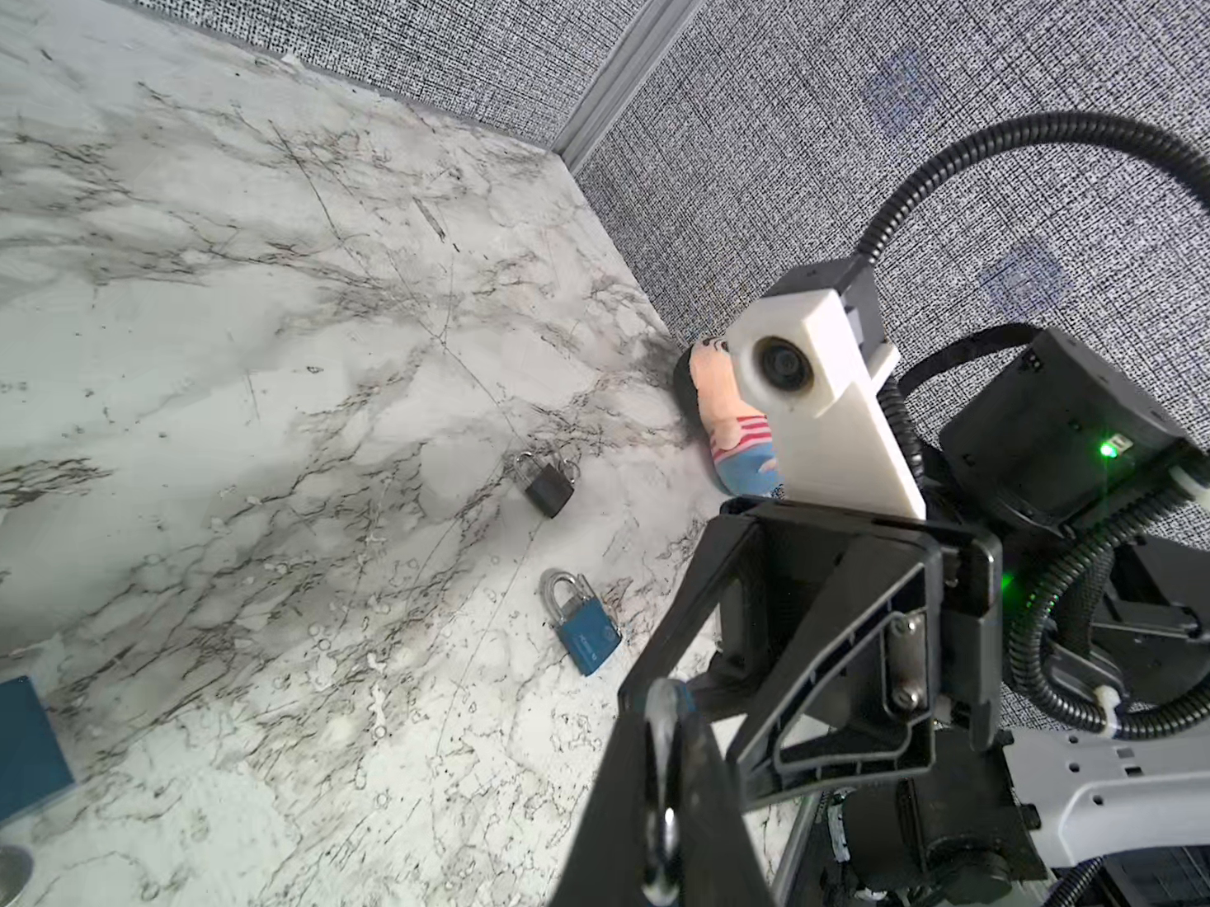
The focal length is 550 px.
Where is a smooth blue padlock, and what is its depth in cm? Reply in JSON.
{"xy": [581, 622], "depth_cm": 36.1}
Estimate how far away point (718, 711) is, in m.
0.18
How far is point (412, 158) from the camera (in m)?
0.51
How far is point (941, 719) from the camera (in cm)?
17.3
